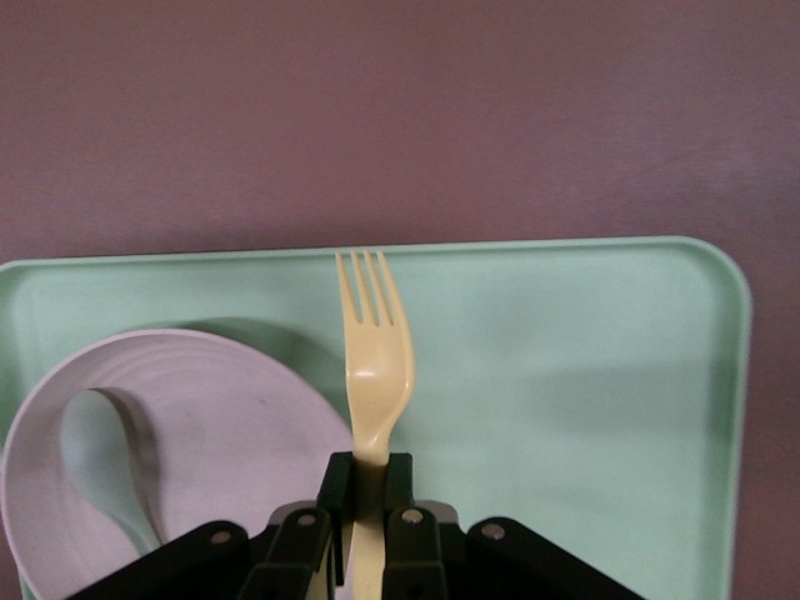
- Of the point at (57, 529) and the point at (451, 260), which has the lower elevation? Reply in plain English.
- It's the point at (451, 260).
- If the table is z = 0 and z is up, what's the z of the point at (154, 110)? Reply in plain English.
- Its height is 0 millimetres.
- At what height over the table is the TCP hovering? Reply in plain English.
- The tips are 83 millimetres up.
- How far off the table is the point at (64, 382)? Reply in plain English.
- It's 29 millimetres up.
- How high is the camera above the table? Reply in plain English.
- The camera is at 233 millimetres.
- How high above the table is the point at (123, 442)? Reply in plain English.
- It's 22 millimetres up.
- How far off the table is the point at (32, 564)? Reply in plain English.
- It's 30 millimetres up.
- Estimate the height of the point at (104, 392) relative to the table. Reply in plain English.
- Its height is 16 millimetres.
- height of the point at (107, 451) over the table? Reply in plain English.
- It's 25 millimetres up.
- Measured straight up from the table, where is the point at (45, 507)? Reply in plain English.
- Its height is 25 millimetres.
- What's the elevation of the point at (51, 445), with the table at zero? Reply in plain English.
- It's 26 millimetres up.
